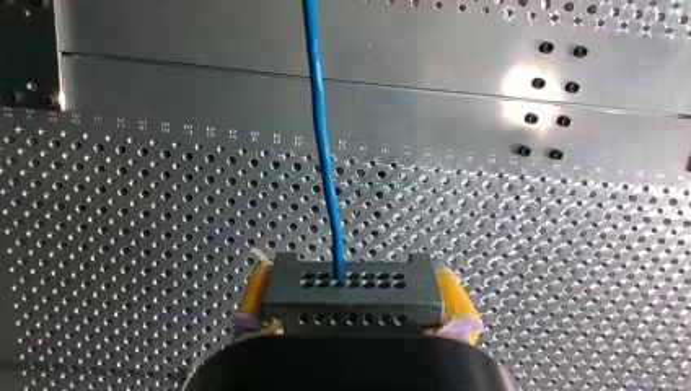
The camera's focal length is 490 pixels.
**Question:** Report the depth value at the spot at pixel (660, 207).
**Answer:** 18.6 inches

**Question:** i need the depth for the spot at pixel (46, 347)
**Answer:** 20.1 inches

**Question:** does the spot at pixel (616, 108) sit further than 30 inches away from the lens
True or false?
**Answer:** false

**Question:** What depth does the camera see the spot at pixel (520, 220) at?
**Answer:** 18.7 inches

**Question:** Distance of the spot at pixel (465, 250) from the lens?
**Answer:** 19.1 inches

